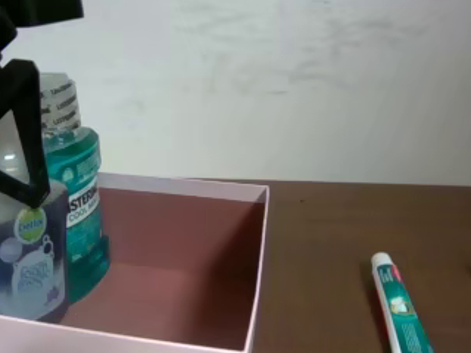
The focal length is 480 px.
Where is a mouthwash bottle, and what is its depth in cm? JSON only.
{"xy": [71, 141], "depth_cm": 34.6}
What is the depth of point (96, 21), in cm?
55.0
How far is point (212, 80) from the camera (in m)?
0.57
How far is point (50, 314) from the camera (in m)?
0.32
